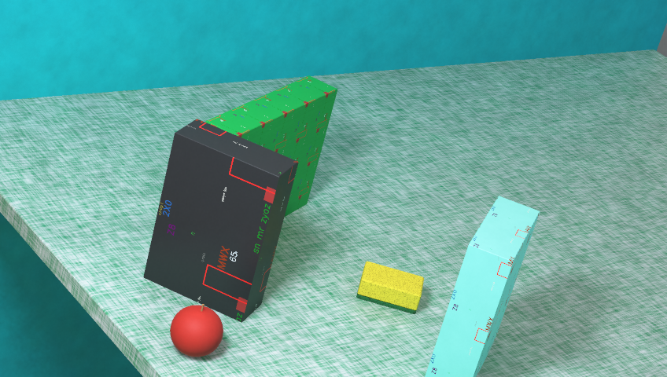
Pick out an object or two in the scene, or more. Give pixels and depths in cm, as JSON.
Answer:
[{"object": "box", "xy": [219, 219], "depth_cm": 197.6}]

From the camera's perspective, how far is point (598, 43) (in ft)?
10.876

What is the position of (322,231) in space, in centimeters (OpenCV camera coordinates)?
(-1.6, 6.6, 230.2)

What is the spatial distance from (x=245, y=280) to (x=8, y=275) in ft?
2.565

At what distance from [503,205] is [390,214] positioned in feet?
1.324

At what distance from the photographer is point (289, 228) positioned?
2.283 meters

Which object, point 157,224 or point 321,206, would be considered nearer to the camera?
point 157,224

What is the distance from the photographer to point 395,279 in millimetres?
2158

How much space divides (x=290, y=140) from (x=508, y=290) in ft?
1.357

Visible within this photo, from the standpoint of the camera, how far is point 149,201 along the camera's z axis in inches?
88.65

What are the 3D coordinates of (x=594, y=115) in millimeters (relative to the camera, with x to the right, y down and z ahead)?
(526, -147, 2999)

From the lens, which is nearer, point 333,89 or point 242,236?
point 242,236

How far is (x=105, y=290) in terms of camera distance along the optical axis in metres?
2.008

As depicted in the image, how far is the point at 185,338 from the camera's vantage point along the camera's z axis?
1.888 m

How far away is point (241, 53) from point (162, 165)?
40.0 centimetres

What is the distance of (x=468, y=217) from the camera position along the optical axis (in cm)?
246.3

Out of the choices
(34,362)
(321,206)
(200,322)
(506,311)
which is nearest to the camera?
(200,322)

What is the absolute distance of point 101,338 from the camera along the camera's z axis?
112.15 inches
